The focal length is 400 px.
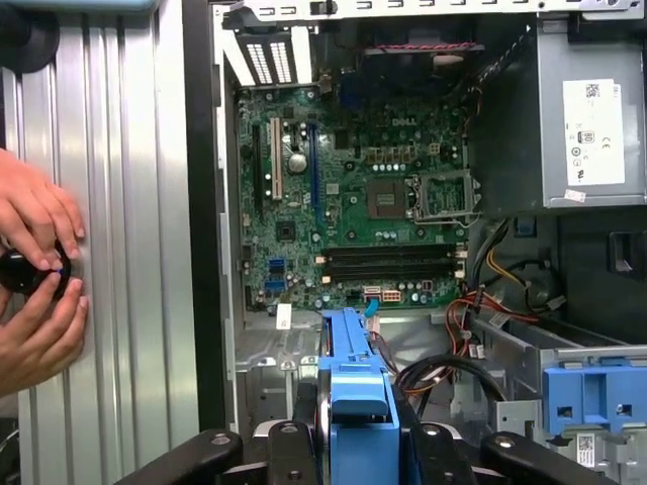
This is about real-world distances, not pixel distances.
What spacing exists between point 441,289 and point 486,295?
5.0 centimetres

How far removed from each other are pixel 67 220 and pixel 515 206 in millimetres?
447

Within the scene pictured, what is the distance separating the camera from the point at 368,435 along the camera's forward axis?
11.6cm

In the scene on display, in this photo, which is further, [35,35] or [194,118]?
[35,35]

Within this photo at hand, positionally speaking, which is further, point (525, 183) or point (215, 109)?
point (525, 183)

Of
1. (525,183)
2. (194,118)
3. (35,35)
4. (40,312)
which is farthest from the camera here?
(35,35)

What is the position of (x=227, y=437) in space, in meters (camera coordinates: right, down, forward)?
(-0.025, 0.049, 0.104)

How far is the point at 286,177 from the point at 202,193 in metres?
0.166

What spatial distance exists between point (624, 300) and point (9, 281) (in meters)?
0.587

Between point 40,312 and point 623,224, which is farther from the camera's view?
point 40,312

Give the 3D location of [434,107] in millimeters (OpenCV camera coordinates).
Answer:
(121, -153, 434)

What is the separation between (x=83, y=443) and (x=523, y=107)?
57.1cm

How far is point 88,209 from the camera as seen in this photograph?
0.452 meters

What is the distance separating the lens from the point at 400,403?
132 mm

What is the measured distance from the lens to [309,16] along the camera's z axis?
27.9 centimetres

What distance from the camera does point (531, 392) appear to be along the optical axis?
306 millimetres

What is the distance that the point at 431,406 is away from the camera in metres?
0.455

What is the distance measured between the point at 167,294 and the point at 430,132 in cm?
34.6

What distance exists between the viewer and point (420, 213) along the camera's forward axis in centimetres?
43.2

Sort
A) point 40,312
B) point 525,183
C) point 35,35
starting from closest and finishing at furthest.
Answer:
point 525,183, point 40,312, point 35,35

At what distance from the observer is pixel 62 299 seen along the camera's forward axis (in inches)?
16.80

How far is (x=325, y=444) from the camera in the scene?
119 millimetres

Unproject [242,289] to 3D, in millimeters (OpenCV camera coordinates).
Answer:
(-89, 45, 435)
